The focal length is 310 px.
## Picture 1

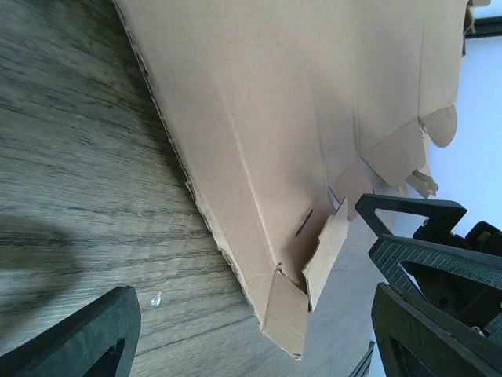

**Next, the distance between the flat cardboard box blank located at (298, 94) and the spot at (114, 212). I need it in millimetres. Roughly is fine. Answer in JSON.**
{"estimate_mm": 142}

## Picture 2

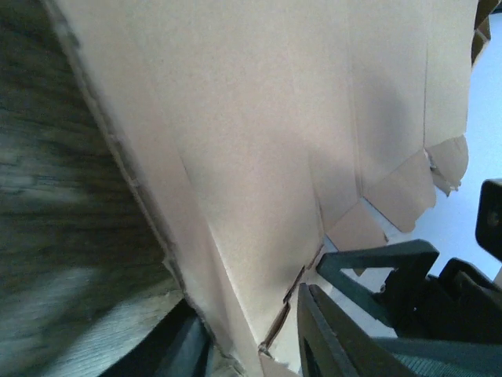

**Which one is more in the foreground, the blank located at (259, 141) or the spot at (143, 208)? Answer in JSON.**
{"estimate": "spot at (143, 208)"}

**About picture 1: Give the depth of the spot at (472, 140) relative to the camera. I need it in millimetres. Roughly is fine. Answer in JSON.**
{"estimate_mm": 657}

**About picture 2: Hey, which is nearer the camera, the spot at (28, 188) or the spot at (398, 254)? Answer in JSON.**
{"estimate": "spot at (28, 188)"}

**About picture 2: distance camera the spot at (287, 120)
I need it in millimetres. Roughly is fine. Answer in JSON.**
{"estimate_mm": 156}

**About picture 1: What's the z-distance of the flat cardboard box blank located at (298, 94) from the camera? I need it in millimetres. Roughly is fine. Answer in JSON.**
{"estimate_mm": 201}

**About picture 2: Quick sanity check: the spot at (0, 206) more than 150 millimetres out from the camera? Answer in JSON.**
{"estimate": false}

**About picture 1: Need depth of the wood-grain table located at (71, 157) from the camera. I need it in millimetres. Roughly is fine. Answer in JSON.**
{"estimate_mm": 91}

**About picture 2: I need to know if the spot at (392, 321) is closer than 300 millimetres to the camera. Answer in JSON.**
{"estimate": true}

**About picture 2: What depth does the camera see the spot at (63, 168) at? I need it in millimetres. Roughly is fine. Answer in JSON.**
{"estimate_mm": 75}

